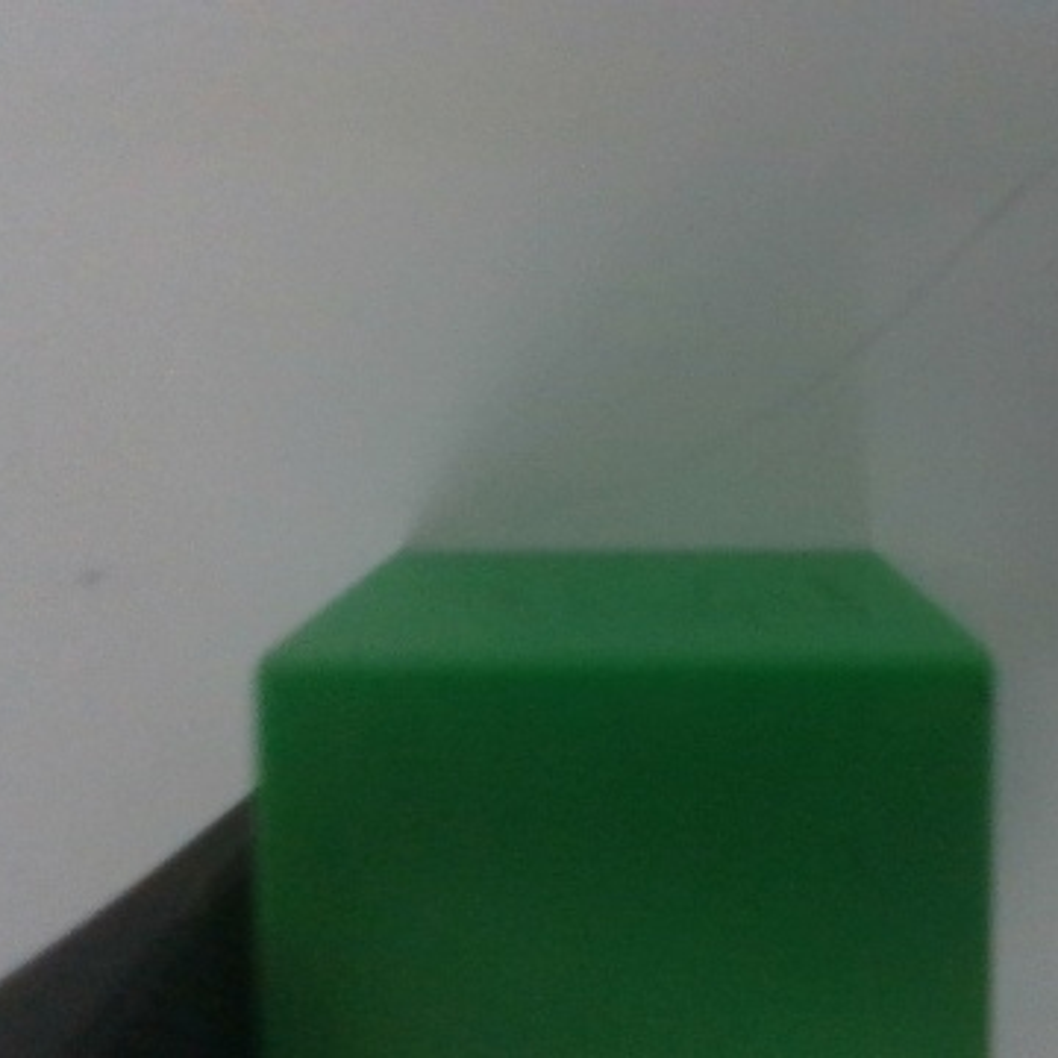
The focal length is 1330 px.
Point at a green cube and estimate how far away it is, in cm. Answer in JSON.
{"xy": [627, 794], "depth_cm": 9.6}
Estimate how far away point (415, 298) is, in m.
0.142
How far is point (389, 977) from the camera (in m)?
0.097
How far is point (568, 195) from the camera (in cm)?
14.1
